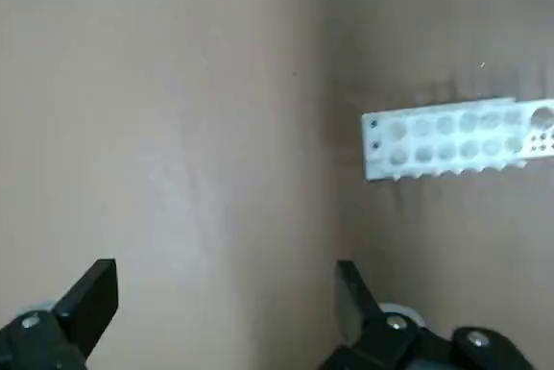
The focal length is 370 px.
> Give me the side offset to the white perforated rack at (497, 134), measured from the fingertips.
0.314 metres right
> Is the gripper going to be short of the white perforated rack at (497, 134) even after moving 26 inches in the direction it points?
no
